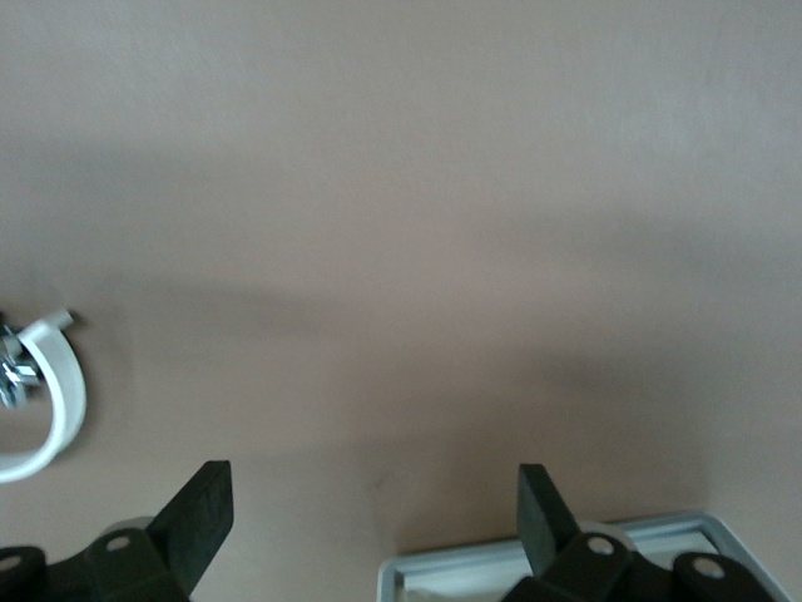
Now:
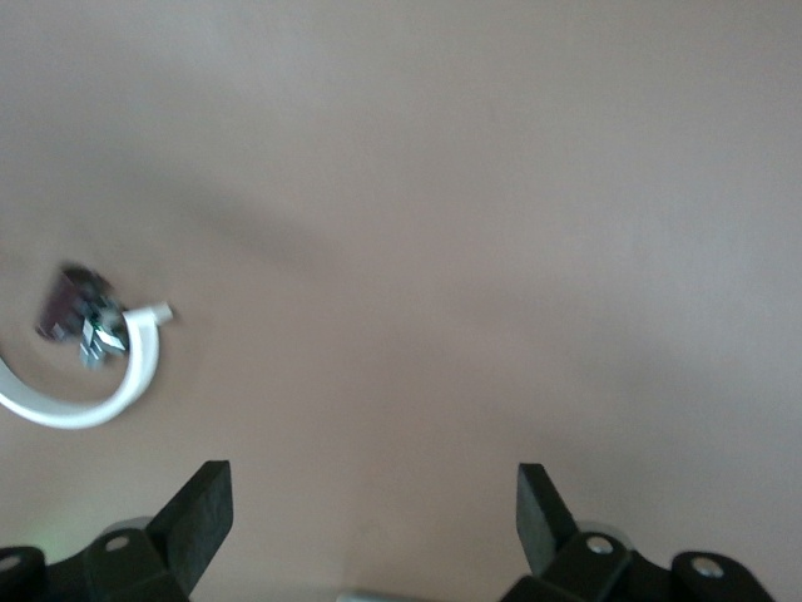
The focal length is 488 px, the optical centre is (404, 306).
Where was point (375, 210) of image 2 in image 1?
[232, 110]
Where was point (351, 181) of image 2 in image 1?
[190, 85]
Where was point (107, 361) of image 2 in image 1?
[30, 395]
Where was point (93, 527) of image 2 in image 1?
hidden
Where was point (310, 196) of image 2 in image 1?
[153, 123]
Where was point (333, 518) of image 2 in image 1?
[341, 483]
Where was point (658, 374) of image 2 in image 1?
[646, 185]
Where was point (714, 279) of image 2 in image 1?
[674, 33]
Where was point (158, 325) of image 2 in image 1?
[63, 334]
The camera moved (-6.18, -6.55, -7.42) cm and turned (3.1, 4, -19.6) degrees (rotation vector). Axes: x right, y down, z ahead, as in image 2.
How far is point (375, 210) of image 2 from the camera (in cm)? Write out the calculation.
In image 1: (232, 110)
Lens distortion: small
Without the rotation = (232, 110) rotated by (-3.1, -4, 19.6) degrees = (270, 84)
Parallax in y = 84 − 210 = -126 px
Pixels from centre = 84 − 306 = -222 px
Depth = (focal length × move down − pixels from centre × move ahead) ÷ parallax = (488 × (-6.55) − (-222) × (-7.42)) ÷ (-126) = (-3196.4 − 1647.24) ÷ (-126) = -4843.64 ÷ (-126) = 38.4 cm
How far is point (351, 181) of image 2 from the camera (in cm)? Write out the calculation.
In image 1: (190, 85)
Lens distortion: small
Without the rotation = (190, 85) rotated by (-3.1, -4, 19.6) degrees = (239, 46)
Parallax in y = 46 − 181 = -135 px
Pixels from centre = 46 − 306 = -260 px
Depth = (focal length × move down − pixels from centre × move ahead) ÷ parallax = (488 × (-6.55) − (-260) × (-7.42)) ÷ (-135) = (-3196.4 − 1929.2) ÷ (-135) = -5125.6 ÷ (-135) = 38.0 cm
